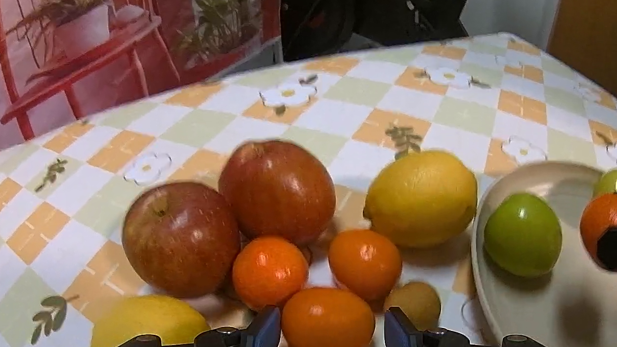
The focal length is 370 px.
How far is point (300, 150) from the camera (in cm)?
20.3
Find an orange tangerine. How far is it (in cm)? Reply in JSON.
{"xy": [327, 322], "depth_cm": 16.0}
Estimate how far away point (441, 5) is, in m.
0.96
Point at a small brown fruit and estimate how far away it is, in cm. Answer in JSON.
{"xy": [416, 304], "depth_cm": 16.9}
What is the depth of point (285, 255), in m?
0.18
